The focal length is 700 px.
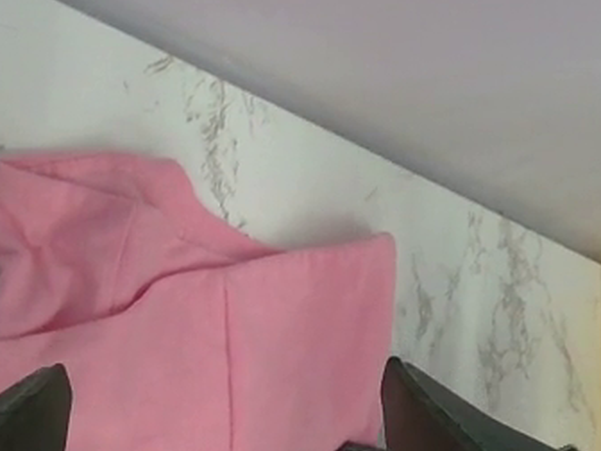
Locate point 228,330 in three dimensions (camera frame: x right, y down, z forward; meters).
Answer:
(-0.036, 0.051, 0.340)

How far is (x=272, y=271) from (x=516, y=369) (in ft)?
0.760

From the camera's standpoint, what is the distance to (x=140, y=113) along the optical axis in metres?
0.324

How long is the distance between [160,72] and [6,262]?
0.388 ft

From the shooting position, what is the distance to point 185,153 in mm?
338

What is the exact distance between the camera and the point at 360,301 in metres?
0.403

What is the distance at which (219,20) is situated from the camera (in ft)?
1.067

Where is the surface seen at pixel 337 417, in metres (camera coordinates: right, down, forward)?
(0.020, 0.106, 0.382)

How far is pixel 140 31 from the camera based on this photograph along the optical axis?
0.332m

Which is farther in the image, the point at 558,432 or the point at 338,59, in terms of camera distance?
the point at 558,432

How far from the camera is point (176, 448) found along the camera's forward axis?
12.31 inches

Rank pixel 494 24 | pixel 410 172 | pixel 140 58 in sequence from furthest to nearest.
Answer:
pixel 410 172 → pixel 140 58 → pixel 494 24

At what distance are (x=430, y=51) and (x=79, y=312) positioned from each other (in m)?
0.195

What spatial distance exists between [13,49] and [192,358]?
0.514 ft

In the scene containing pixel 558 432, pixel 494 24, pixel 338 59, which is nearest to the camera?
pixel 494 24

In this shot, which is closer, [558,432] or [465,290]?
[465,290]

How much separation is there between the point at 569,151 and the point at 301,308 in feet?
0.594

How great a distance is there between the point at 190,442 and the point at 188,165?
13.2 cm

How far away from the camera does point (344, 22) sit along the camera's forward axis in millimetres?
316

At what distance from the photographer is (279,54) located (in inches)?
13.74

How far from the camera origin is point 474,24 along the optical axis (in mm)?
308

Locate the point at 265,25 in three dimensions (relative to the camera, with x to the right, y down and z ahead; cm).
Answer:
(-1.6, -8.9, 32.5)
